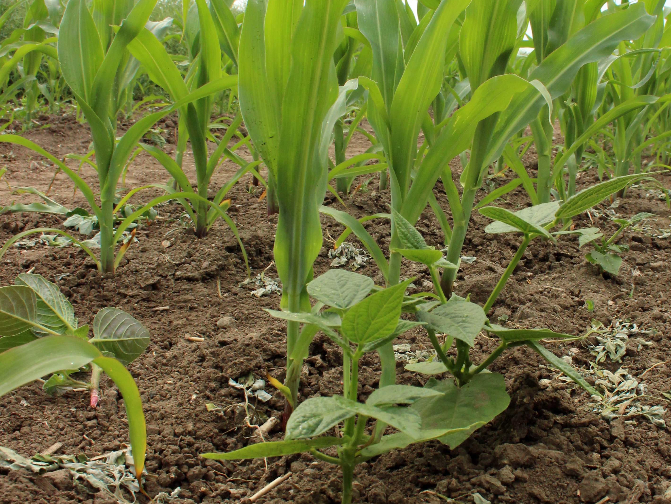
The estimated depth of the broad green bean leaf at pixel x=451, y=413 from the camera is 0.47 meters.
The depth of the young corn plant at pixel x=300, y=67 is 0.47 meters.
